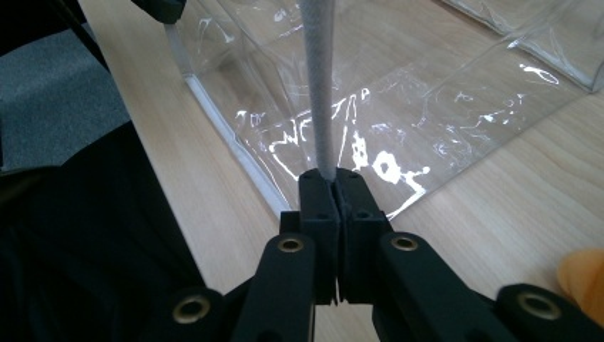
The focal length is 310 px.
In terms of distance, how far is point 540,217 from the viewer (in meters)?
0.19

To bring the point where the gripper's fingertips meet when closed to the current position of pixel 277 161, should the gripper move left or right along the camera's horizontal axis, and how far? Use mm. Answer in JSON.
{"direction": "left", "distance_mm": 26}

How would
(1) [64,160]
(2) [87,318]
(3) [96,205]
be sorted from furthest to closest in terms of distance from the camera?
(1) [64,160], (3) [96,205], (2) [87,318]

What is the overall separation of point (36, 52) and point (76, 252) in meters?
1.70

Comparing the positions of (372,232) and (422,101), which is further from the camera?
(422,101)

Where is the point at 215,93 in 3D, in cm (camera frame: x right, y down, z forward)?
(-7.2, -6.5, 26.0)

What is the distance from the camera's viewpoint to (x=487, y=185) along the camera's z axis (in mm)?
199

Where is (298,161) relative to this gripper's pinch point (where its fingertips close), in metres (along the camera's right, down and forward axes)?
(-0.011, -0.013, 0.107)

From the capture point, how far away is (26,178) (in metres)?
0.36

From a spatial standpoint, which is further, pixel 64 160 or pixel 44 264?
pixel 64 160

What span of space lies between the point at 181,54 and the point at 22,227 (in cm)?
21.3

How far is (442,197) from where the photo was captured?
0.649 ft

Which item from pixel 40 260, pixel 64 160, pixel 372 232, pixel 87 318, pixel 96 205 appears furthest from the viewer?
pixel 64 160

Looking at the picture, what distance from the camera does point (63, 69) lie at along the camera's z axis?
4.453 feet

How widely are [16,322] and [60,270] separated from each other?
42mm

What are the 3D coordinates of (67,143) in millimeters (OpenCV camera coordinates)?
(-869, -102, 1142)

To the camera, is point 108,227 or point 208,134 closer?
point 208,134

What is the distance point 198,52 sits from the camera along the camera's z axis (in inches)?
11.28

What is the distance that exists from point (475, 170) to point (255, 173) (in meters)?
0.15

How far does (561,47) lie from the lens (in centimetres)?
25.2

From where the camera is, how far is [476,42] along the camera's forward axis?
0.867 ft

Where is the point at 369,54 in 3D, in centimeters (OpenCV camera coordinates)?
(5.9, -10.0, 26.7)

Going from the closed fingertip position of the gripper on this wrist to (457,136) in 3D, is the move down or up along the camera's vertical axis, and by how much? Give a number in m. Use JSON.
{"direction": "up", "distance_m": 0.031}

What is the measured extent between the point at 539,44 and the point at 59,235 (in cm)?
44.2

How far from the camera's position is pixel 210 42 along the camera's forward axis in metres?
0.29

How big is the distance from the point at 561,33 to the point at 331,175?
285 millimetres

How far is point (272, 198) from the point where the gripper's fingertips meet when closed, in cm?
10.0
